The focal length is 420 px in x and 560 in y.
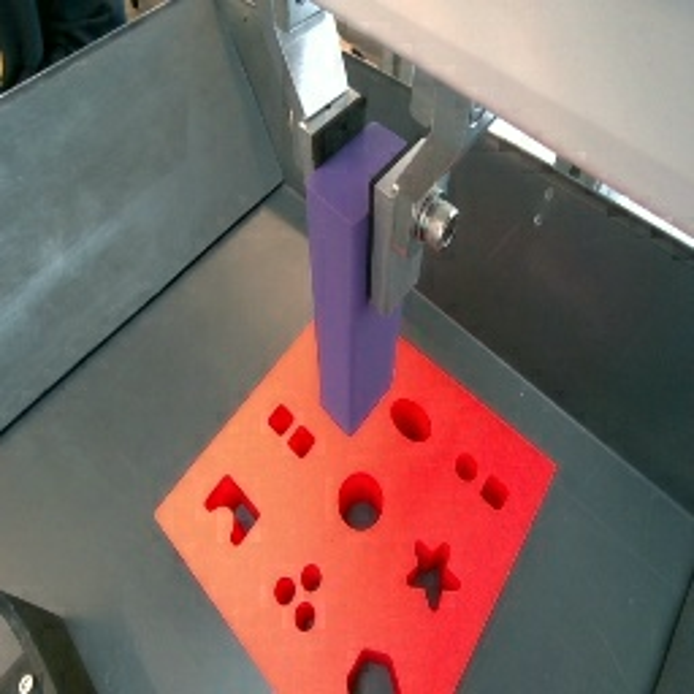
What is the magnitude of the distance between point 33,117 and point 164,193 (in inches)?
5.19

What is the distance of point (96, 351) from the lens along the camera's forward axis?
472mm

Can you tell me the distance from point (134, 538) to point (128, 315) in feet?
0.65

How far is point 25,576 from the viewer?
1.207 feet

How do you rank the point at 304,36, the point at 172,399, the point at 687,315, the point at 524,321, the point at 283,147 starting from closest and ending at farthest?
the point at 304,36, the point at 687,315, the point at 524,321, the point at 172,399, the point at 283,147

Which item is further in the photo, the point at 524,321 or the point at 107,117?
the point at 107,117

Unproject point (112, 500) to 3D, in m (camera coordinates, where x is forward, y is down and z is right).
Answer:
(0.394, 0.108, -0.213)

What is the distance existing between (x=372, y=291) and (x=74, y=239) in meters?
0.44

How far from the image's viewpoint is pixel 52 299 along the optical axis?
444mm

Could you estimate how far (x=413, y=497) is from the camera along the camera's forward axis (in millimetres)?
330

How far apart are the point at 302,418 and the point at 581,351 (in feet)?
0.83

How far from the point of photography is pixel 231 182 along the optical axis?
0.54m

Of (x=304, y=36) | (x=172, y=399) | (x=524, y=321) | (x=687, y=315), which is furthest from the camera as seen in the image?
(x=172, y=399)

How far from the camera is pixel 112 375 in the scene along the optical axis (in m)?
0.46

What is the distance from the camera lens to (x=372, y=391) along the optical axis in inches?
7.55

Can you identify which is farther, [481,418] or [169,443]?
[169,443]

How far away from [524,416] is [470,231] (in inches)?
5.71

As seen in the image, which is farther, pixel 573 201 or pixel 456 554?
pixel 573 201

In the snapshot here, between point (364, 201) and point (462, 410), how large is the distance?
268 millimetres

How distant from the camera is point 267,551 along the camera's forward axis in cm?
31.7

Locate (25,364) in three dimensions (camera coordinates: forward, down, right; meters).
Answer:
(0.435, 0.014, -0.326)

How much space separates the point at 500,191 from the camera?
1.254 ft

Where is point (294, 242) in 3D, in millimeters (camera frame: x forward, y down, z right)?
(532, -98, -57)
